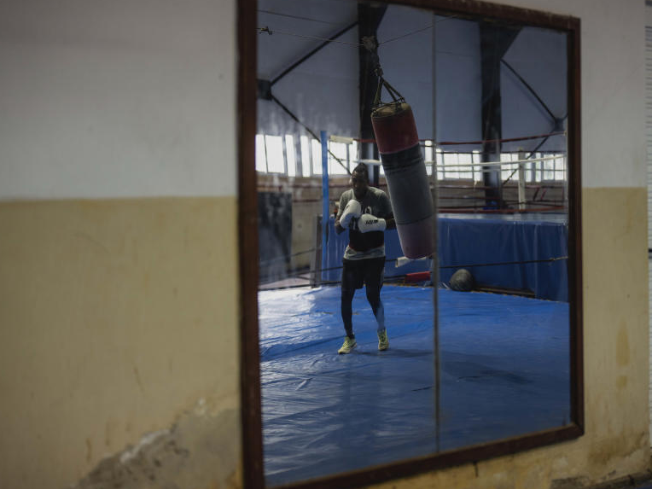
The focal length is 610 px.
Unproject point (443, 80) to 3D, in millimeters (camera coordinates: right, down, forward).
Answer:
(2402, -3355, 12337)

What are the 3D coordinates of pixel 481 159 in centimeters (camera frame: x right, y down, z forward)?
(325, -178, 1256)

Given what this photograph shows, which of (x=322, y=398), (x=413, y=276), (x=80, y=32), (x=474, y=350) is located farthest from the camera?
(x=413, y=276)

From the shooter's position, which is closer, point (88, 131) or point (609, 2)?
point (88, 131)

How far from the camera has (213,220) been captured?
72.6 inches

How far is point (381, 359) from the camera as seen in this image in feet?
14.3

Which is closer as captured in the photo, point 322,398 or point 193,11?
point 193,11

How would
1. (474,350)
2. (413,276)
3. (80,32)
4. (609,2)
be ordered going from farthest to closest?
(413,276), (474,350), (609,2), (80,32)

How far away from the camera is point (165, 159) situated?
5.85 feet

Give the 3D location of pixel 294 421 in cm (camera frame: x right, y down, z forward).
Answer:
(-16, 91, 316)

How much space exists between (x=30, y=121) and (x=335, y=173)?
31.8 ft

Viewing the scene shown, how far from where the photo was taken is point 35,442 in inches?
65.8

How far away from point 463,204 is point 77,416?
11.2 meters

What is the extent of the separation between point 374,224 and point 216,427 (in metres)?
2.58

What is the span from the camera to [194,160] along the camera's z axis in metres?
1.81

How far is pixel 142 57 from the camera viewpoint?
5.71 ft

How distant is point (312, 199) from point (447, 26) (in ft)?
15.8

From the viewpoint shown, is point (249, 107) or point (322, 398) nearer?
point (249, 107)

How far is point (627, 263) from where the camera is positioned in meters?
2.53

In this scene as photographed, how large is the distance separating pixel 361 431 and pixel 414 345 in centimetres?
191

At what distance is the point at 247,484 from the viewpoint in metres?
1.90

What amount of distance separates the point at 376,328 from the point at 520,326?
1.26 m

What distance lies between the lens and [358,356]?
4478 millimetres
